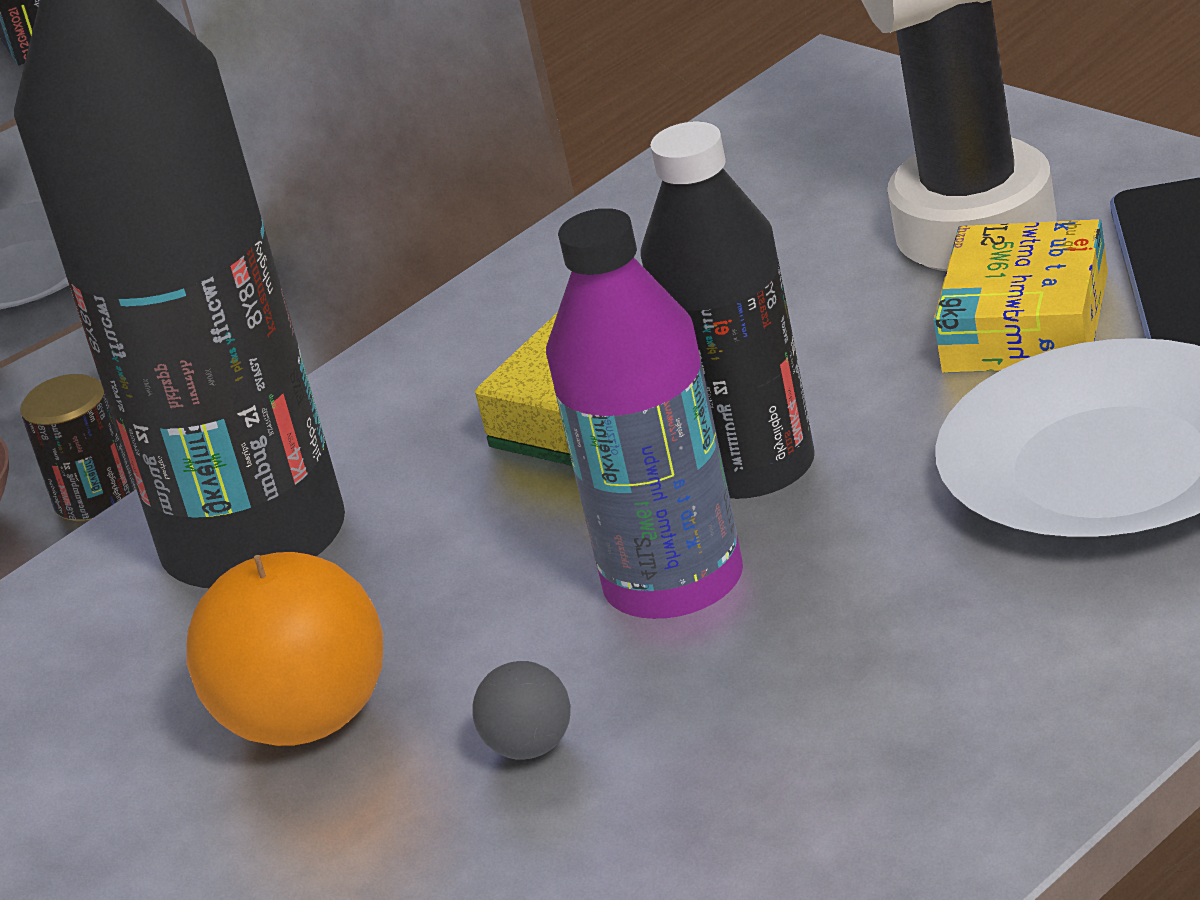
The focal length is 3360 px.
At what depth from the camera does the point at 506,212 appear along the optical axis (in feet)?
8.930

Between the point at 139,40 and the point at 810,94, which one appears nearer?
the point at 139,40

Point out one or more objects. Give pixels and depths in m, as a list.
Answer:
- bottle (639,428): 1.375 m
- ball (521,710): 1.343 m

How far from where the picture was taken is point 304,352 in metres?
2.931

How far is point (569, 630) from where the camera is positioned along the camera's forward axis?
143.5cm

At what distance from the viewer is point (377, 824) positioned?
1.352 m

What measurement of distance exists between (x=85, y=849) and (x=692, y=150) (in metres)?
0.384

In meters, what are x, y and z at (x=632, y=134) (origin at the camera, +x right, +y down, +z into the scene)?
(0.032, -0.311, 3.315)

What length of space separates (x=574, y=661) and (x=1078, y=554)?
0.709 ft

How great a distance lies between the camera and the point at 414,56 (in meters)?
2.670

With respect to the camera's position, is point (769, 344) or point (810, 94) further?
point (810, 94)

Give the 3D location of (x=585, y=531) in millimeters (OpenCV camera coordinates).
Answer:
(-6, 36, 1494)

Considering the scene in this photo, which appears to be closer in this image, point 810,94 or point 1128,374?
point 1128,374

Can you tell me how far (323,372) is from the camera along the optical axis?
1.650m

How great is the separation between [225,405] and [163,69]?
0.156 metres

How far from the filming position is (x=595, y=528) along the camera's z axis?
141.9 centimetres

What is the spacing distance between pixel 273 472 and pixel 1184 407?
401mm

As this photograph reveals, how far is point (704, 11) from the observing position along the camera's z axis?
11.505 ft
